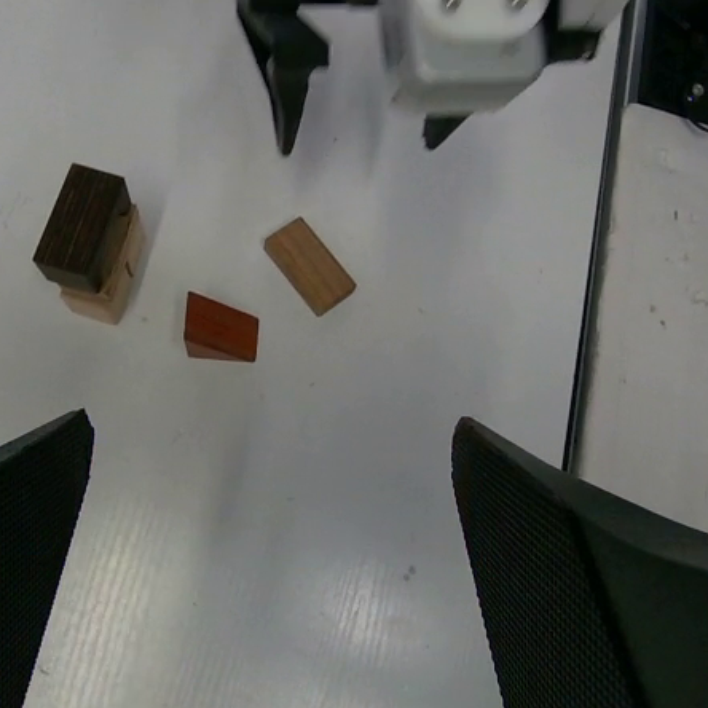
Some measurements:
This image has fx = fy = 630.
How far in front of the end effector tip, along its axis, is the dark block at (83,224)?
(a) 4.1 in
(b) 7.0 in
(b) 7.0 in
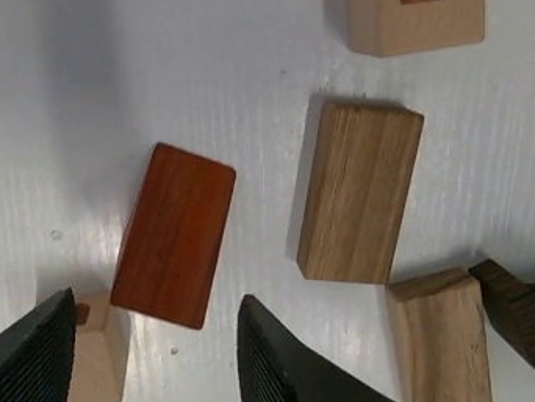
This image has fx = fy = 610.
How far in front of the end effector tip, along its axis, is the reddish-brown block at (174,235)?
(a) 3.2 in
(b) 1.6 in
(b) 1.6 in
